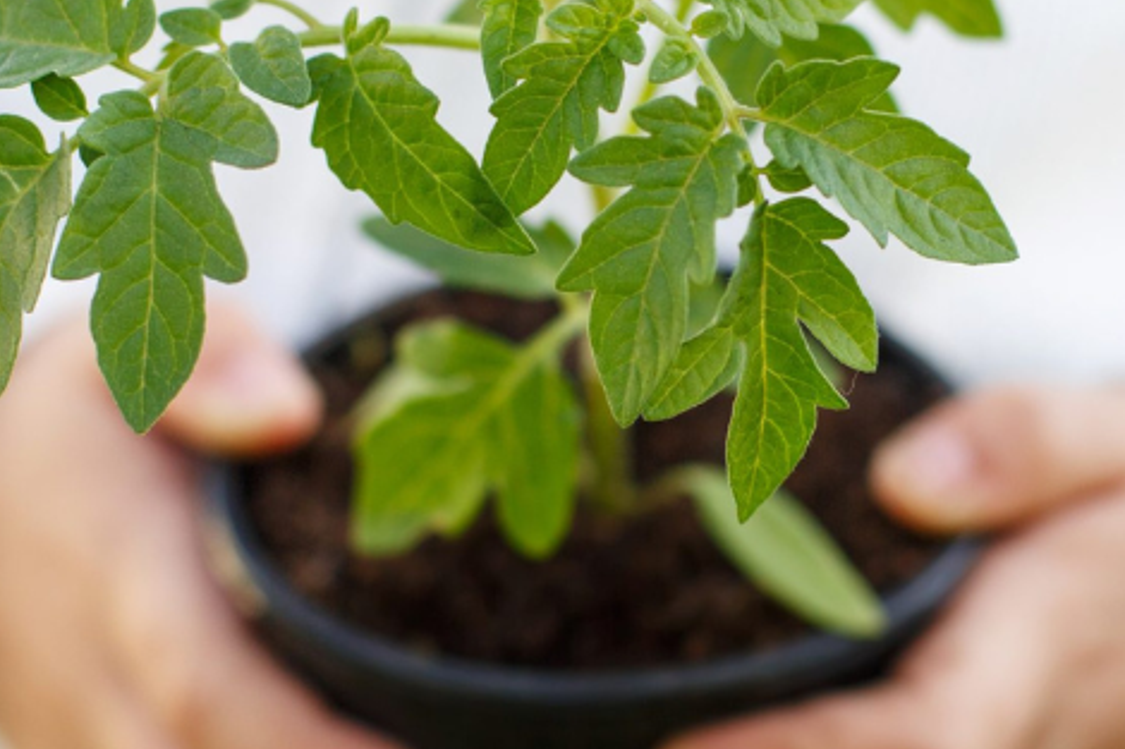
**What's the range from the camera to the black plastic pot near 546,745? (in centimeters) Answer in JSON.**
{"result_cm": 54.6}

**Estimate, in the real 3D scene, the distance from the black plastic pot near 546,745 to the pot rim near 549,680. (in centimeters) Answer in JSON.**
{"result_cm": 1.7}

